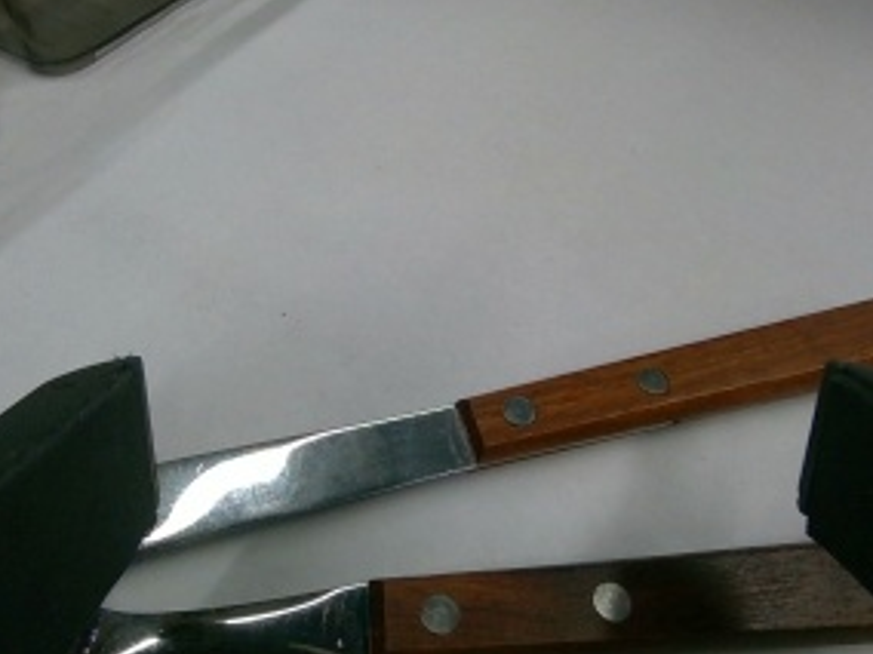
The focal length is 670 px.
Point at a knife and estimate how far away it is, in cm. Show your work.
Pixel: (229, 489)
Edge pixels: (518, 388), (534, 454)
Span in the image = sqrt((534 - 518)^2 + (454 - 388)^2) = 68 px
Real span ≈ 1.2 cm
Depth = focal length * real span / span in the image = 670 * 1.2 / 68 = 11.8 cm
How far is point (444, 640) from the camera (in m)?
0.10
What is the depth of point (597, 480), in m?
0.12
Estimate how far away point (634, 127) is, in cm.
18.9
